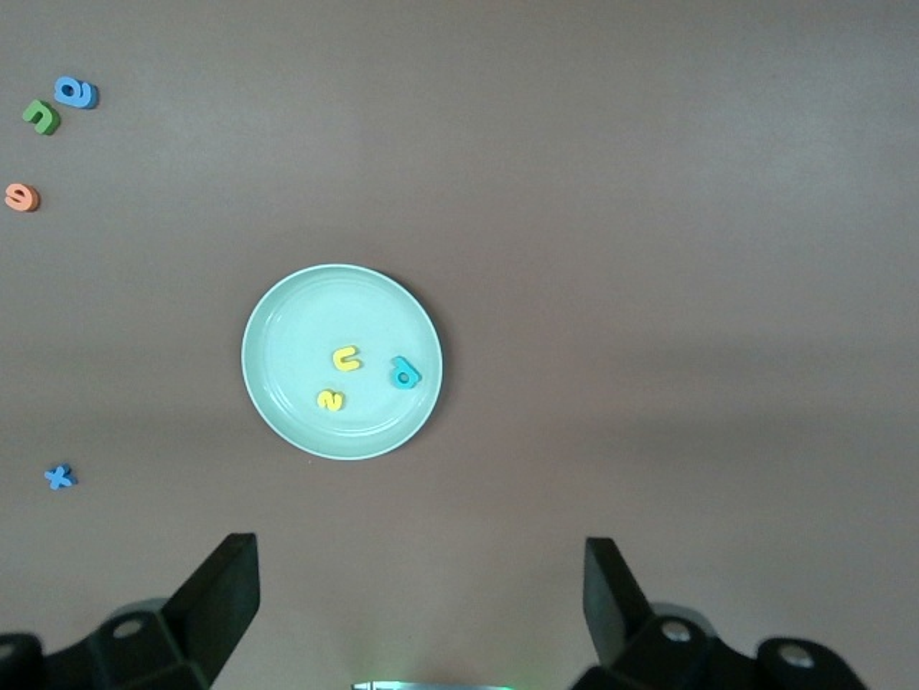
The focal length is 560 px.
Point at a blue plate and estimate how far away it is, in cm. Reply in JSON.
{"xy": [330, 308], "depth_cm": 55.4}
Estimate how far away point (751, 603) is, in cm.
62.0
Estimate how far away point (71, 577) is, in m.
0.642
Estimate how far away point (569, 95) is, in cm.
50.6
